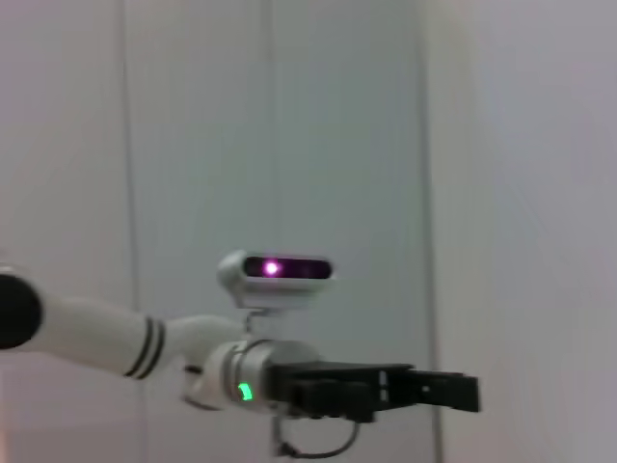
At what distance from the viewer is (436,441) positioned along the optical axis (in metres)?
1.082

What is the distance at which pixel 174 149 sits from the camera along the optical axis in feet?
3.297

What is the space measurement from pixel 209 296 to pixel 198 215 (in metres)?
0.143

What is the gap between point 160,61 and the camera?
0.996m

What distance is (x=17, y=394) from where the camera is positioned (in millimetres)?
918

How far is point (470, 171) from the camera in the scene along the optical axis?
102.4 centimetres

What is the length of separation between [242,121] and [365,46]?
274mm

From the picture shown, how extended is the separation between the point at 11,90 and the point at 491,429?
0.999 metres

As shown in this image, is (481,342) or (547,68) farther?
(481,342)

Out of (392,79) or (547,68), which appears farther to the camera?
(392,79)

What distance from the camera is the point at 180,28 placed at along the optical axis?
1.004 metres

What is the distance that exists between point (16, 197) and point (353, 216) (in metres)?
0.571

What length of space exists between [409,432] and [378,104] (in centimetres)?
61.6

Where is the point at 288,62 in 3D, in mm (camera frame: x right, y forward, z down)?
(-47, 1054, -310)

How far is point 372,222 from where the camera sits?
110.2 centimetres

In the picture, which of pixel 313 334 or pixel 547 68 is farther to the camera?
pixel 313 334

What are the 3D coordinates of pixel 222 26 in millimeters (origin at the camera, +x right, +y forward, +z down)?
(-161, 1022, -361)

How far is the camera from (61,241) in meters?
0.963

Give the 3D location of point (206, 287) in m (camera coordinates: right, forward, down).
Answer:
(-0.188, 1.016, 0.094)

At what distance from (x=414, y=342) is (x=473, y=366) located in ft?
0.388

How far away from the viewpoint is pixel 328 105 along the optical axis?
107.6 centimetres
